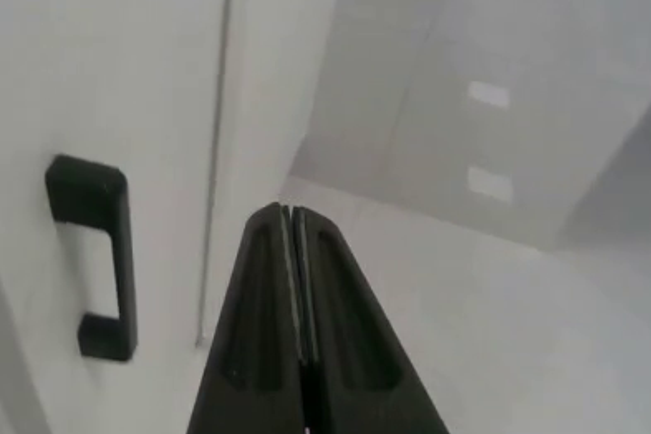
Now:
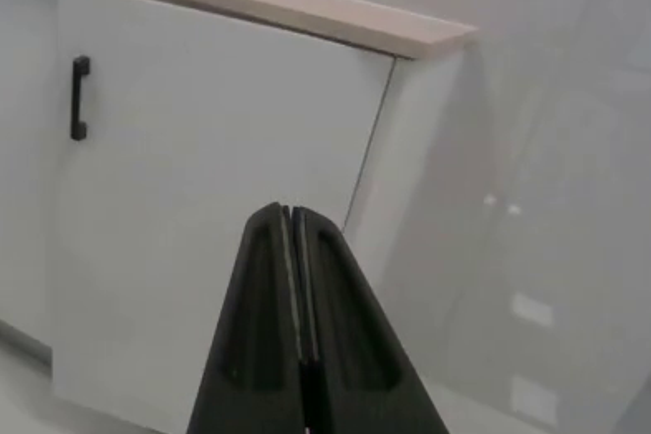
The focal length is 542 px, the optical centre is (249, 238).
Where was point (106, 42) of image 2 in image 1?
out of view
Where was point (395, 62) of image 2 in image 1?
out of view
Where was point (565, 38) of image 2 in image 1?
out of view
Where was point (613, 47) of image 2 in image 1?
out of view
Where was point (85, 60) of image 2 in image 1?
out of view
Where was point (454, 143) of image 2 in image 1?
out of view
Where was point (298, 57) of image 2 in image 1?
out of view
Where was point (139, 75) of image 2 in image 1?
out of view
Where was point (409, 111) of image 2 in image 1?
out of view
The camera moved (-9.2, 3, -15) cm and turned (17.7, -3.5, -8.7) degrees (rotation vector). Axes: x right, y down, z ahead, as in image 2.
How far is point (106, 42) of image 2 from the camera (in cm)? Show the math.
In image 1: out of view, so can't triangulate
Depth by eye ≈ 69.9 cm
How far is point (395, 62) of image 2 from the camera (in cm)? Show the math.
In image 1: out of view, so can't triangulate
Depth by eye ≈ 55.5 cm
